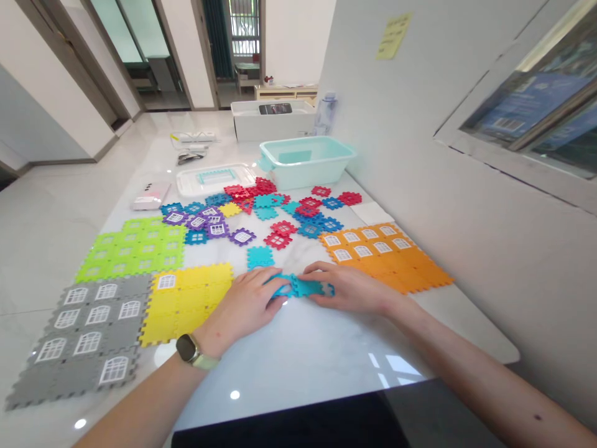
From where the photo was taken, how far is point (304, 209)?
493 millimetres

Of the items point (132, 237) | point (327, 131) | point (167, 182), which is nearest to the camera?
point (132, 237)

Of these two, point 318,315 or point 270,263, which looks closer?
point 318,315

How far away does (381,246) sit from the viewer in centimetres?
45.3

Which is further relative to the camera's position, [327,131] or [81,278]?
[327,131]

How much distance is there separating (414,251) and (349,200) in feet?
0.72

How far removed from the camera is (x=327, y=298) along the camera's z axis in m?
0.32

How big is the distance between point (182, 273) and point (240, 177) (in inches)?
16.07

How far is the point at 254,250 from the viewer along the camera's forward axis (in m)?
0.40

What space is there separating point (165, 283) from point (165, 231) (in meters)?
0.16

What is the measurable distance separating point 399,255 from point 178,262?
1.507 feet

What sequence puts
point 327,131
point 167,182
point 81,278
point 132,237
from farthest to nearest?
point 327,131
point 167,182
point 132,237
point 81,278

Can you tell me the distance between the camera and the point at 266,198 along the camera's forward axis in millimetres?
515

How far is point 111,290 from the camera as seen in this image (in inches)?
11.87

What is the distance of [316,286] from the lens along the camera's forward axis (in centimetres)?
36.0

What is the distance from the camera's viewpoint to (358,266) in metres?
0.41

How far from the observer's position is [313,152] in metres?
0.65

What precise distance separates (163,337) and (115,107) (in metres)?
3.65

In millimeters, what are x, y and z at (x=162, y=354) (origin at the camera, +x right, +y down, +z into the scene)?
(-196, 249, 252)

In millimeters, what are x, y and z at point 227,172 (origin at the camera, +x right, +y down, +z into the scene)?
(-231, -222, 598)

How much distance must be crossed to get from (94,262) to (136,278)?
115 mm

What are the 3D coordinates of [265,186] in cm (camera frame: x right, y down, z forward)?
(-9.8, -14.6, 55.1)
